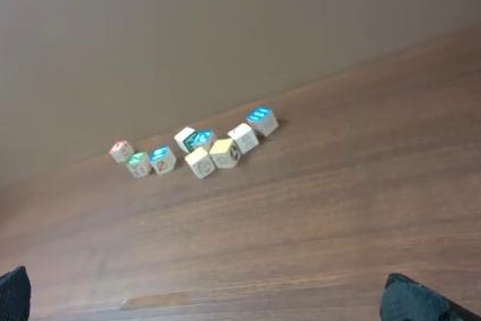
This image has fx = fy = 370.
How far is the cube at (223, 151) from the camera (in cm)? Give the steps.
True span ≈ 4.2 cm
Edge pixels: (218, 141), (232, 167)
Apparent span = sqrt((232 - 218)^2 + (167 - 141)^2) = 30 px
Depth = focal length * true span / apparent span = 370 * 4.2 / 30 = 51.8 cm
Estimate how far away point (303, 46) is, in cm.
58.2
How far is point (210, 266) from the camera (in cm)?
39.6
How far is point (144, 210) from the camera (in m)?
0.546
